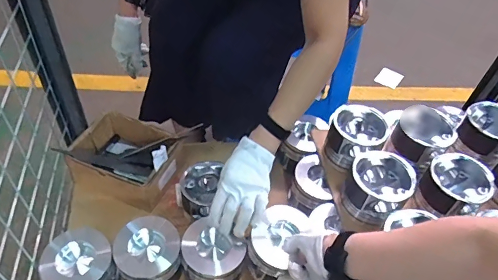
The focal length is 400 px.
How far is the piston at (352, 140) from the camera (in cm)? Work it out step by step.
Edge pixels: (326, 137), (388, 137)
True span ≈ 13.1 cm
Span in the image = 388 − 326 = 62 px
Depth = focal length × true span / span in the image = 400 × 13.1 / 62 = 84.5 cm
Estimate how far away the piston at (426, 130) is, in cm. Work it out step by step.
Edge pixels: (401, 113), (452, 144)
True span ≈ 12.6 cm
Span in the image = √((452 − 401)² + (144 − 113)²) = 60 px
Depth = focal length × true span / span in the image = 400 × 12.6 / 60 = 84.0 cm
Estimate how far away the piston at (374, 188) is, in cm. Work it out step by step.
Edge pixels: (395, 153), (365, 224)
True span ≈ 14.3 cm
Span in the image = √((395 − 365)² + (224 − 153)²) = 77 px
Depth = focal length × true span / span in the image = 400 × 14.3 / 77 = 74.3 cm
